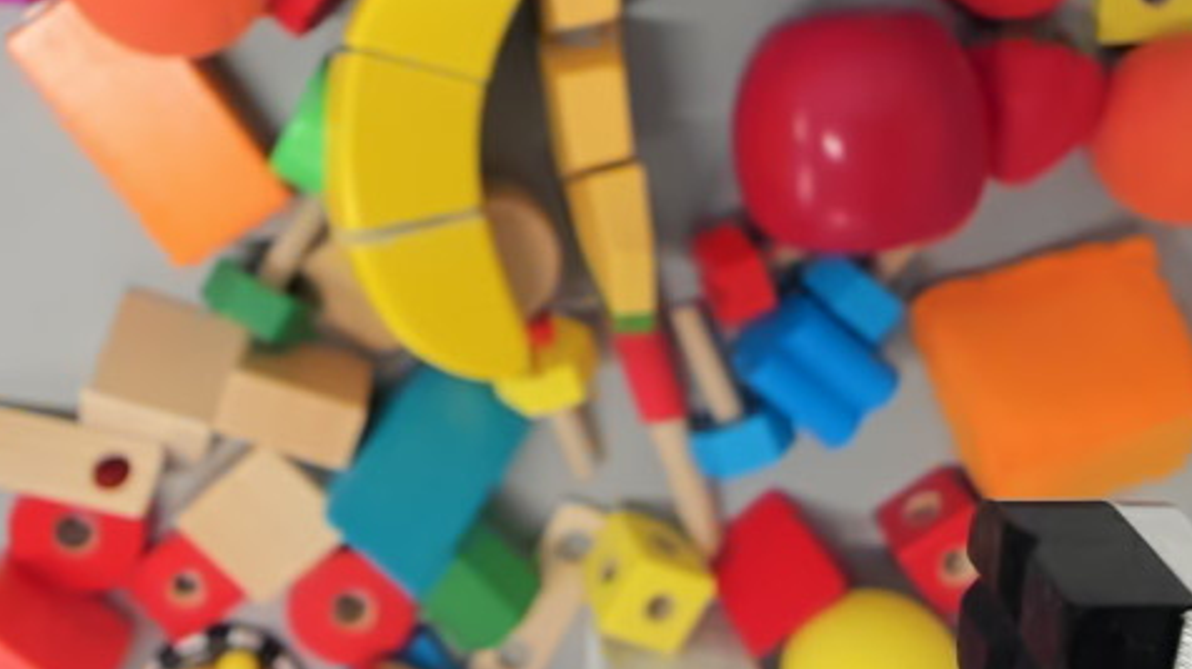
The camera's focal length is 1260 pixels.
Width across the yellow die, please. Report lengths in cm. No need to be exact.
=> 5 centimeters
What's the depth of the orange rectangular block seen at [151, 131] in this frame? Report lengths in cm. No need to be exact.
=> 40 centimeters
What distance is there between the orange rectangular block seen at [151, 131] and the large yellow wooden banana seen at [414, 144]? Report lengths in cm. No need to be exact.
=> 10 centimeters
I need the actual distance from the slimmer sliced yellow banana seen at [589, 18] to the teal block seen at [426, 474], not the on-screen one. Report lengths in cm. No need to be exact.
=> 16 centimeters
